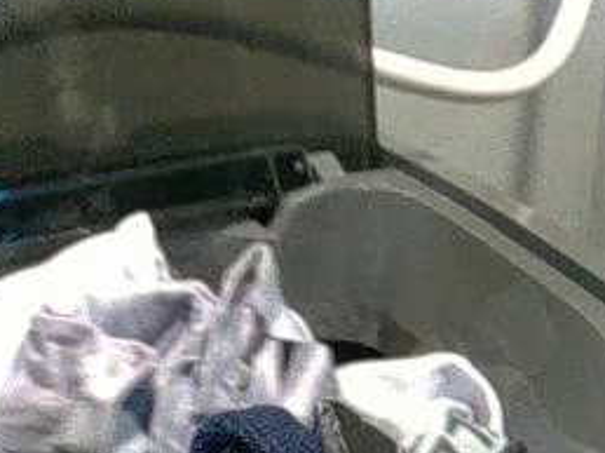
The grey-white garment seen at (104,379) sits 36.1 cm from the camera.
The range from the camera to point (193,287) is 40.1 cm.
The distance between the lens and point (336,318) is 51.7 cm.
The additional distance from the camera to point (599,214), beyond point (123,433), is 57.9 cm.
